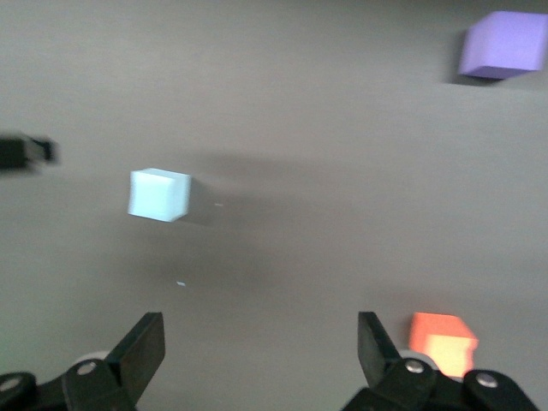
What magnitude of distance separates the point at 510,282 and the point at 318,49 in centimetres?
44.6

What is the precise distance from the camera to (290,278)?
52.6 centimetres

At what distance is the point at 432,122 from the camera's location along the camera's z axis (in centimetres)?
46.2

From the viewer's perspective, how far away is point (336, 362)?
548 millimetres

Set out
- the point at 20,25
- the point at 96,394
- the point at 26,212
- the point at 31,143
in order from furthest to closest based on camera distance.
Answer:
the point at 26,212 > the point at 20,25 > the point at 31,143 > the point at 96,394

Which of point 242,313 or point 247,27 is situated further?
point 242,313

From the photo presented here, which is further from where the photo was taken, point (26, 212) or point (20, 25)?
point (26, 212)

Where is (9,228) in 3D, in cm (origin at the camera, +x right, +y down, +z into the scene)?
(-45.0, 3.6, 55.4)

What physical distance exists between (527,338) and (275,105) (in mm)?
528

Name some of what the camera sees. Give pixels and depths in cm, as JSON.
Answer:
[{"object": "orange block", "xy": [443, 343], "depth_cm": 46.8}]

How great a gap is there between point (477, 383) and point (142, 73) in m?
0.527

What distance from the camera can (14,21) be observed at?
1.597 ft

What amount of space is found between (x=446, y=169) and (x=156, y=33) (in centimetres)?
46.0

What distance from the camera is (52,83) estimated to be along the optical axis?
49.9cm

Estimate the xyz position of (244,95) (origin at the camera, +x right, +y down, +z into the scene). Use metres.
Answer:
(-0.046, -0.161, 0.478)

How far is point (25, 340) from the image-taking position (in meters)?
0.596

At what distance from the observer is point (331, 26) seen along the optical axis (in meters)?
0.450

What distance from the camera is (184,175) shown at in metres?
0.508
